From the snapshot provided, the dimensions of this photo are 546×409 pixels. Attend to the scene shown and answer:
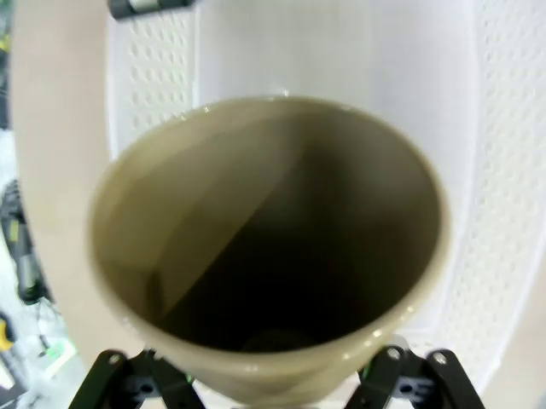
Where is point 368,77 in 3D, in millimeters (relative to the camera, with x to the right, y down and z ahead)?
(57, -84, 170)

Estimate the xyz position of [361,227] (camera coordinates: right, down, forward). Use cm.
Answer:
(3.3, 0.4, 11.6)

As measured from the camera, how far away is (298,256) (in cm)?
14.5

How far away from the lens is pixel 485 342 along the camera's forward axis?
0.737 feet

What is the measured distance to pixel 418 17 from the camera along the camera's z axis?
152 millimetres

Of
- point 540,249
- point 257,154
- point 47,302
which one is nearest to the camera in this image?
point 257,154

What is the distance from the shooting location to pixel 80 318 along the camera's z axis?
0.264 metres

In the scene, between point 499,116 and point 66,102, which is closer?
point 499,116

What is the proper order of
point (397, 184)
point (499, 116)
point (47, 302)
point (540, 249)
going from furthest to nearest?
point (47, 302) > point (540, 249) > point (499, 116) > point (397, 184)

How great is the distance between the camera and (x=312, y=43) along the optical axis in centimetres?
16.7

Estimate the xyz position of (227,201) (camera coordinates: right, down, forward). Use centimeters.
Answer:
(-1.9, -0.6, 12.5)

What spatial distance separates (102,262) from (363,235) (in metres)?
0.091

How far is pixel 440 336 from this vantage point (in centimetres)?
22.5

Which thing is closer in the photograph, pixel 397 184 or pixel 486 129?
pixel 397 184

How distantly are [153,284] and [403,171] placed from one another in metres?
0.092

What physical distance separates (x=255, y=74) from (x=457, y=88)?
0.130 m

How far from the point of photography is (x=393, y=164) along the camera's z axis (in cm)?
9.4

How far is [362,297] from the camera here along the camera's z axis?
0.125 meters

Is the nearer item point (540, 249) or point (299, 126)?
point (299, 126)

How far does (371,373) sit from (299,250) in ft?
0.224

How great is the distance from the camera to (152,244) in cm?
10.4

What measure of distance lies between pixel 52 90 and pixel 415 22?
27.1 cm

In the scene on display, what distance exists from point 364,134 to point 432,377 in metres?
0.084
